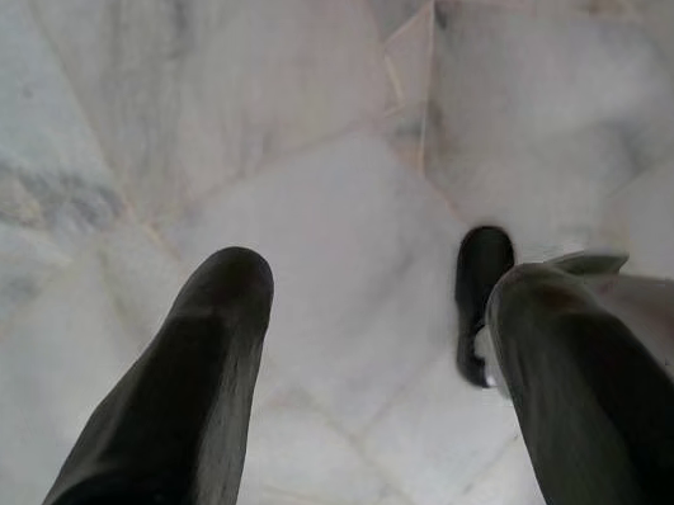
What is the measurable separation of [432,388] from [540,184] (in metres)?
0.286

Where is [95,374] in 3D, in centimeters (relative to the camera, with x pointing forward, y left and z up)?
(68.0, 31.8, -16.2)

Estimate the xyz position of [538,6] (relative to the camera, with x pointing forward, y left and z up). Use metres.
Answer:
(0.619, -0.242, 0.295)

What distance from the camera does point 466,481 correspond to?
0.650 meters

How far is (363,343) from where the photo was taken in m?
0.650

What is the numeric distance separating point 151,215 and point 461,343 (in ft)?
1.387

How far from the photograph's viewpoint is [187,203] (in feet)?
2.161

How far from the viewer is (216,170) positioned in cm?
65.4

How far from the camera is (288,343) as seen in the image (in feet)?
2.155

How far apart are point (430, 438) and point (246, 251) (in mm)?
611

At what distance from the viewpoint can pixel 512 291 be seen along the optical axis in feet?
0.314

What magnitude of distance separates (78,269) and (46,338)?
10.3 centimetres

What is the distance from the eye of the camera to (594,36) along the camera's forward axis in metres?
0.618

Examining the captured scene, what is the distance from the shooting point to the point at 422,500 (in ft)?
2.150

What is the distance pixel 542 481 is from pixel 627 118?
658 mm

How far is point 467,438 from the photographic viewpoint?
0.647 metres

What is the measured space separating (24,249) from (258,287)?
2.304ft

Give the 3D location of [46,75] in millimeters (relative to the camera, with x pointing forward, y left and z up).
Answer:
(665, 371, 226)
